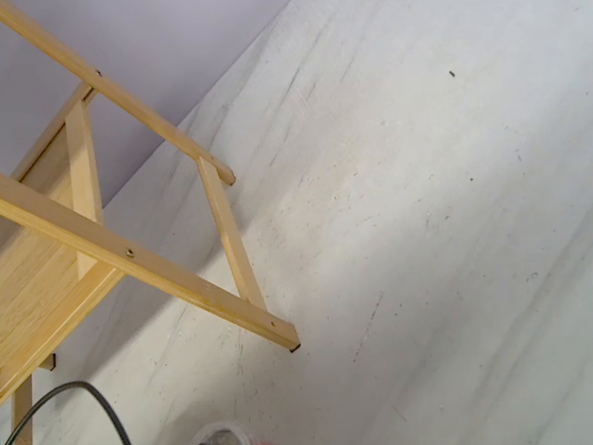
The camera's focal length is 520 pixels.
Input: Depth-wise, which is further back, pixel <467, 128> or pixel <135, 152>?
Output: Pixel <135, 152>.
Input: Is pixel <418, 282> in excess of 20 cm from the lens? Yes or no?
Output: Yes.
Input: How far would I have to move to get from pixel <418, 282> to pixel <55, 307> in a straight line?
Output: 25.7 cm.
Input: what depth is pixel <268, 275> at
Output: 48.5 cm.
Input: Pixel <292, 280> vs pixel <358, 341>: how much deeper into the scene is the first?
Output: 6.7 cm.
Input: Depth of pixel <55, 307> from the viewer?
Output: 34.4 cm.
